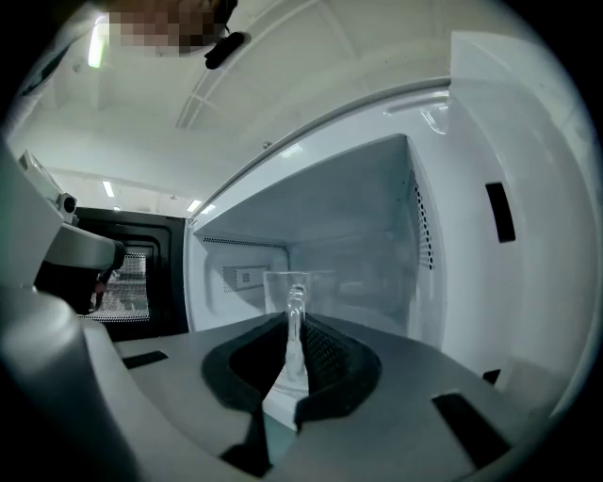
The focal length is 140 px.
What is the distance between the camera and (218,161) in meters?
2.432

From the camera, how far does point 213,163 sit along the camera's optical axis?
92.95 inches

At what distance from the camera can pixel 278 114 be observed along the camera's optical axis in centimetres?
212.0

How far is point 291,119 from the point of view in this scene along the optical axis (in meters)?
2.260

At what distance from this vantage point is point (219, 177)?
2.504 m

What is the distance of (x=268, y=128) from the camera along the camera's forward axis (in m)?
2.404

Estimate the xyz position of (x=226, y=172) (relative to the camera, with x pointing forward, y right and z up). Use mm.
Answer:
(2610, -1549, 1391)

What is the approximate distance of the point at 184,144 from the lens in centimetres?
185.4

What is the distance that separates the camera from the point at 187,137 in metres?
1.860

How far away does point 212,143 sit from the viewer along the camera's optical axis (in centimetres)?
225.9
